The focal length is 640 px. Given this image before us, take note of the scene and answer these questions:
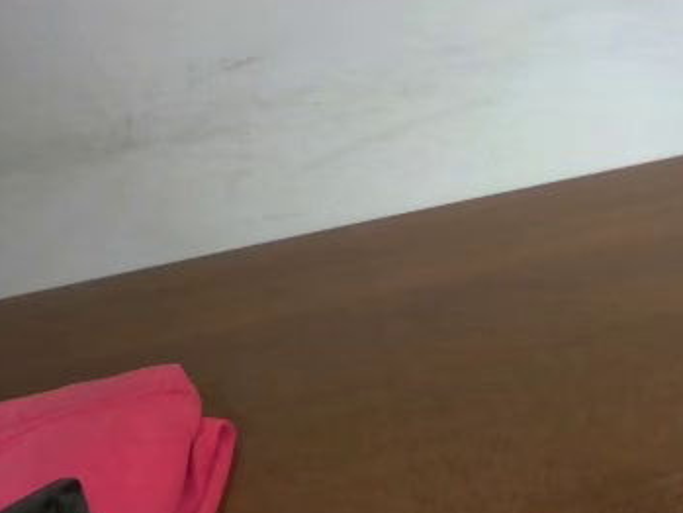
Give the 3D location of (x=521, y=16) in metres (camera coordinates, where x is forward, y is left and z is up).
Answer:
(0.560, -0.160, 0.213)

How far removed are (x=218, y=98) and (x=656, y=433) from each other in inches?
17.36

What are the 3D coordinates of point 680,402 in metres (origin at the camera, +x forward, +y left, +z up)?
(0.328, -0.186, -0.080)

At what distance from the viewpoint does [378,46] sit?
56.4 cm

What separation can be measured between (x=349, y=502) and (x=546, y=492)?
9.9cm

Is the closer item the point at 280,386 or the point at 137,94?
the point at 280,386

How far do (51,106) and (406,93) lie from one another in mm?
305

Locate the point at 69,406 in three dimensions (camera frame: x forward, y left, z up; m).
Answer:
(0.363, 0.150, -0.083)

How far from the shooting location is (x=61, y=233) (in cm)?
61.7

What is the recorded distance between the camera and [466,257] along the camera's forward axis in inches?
20.69

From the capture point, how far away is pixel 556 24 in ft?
1.85

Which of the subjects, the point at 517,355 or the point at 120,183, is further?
the point at 120,183

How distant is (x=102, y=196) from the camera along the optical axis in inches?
23.81

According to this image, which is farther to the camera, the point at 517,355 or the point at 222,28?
the point at 222,28

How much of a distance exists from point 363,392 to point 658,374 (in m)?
0.18

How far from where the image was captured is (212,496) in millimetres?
334

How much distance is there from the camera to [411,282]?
507mm

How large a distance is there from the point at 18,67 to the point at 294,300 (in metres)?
0.30

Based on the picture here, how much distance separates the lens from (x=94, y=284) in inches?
24.72

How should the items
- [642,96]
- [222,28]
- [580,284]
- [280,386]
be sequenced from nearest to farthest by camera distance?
[280,386]
[580,284]
[222,28]
[642,96]

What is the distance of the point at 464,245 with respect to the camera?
54.4 centimetres

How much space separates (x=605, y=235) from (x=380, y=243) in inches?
7.73

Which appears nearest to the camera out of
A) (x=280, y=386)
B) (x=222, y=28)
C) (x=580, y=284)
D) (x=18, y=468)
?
(x=18, y=468)
